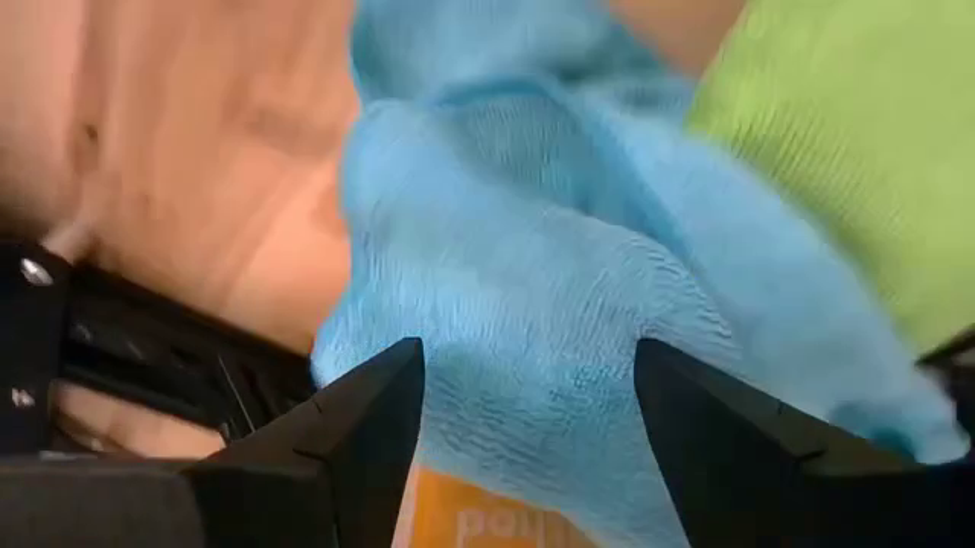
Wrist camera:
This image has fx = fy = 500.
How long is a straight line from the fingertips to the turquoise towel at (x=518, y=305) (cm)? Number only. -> 1.4
